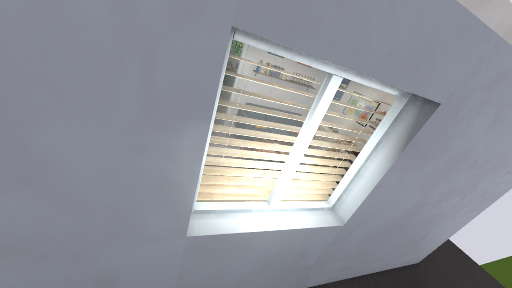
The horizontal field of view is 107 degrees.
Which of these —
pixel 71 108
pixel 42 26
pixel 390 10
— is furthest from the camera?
pixel 390 10

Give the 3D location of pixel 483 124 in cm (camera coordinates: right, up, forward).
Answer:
(154.0, 13.2, 128.5)

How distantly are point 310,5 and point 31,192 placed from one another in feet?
3.826

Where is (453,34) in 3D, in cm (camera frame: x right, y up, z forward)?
(85.4, 47.3, 82.1)

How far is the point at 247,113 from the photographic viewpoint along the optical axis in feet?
15.121

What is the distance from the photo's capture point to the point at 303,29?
2.104 feet

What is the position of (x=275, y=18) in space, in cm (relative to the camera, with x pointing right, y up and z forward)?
(6.2, 39.7, 60.1)

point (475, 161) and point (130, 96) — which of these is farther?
point (475, 161)

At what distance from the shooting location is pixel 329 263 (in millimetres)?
1903

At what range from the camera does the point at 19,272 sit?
34.26 inches

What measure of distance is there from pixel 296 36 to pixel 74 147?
0.843 meters

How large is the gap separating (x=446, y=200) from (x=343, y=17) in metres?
2.200

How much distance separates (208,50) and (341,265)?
2397 millimetres

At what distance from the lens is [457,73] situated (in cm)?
95.6

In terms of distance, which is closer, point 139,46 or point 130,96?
point 139,46

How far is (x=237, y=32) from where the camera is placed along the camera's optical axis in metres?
0.724

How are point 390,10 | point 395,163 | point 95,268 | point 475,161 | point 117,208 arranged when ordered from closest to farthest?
point 390,10
point 117,208
point 95,268
point 395,163
point 475,161

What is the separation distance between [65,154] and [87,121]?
15.6cm

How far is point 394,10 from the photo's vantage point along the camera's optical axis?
69.2 cm

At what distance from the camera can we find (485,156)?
156.3 cm

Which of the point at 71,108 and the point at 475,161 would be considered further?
the point at 475,161

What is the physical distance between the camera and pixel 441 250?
11.101ft

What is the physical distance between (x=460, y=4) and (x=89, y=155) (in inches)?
59.93
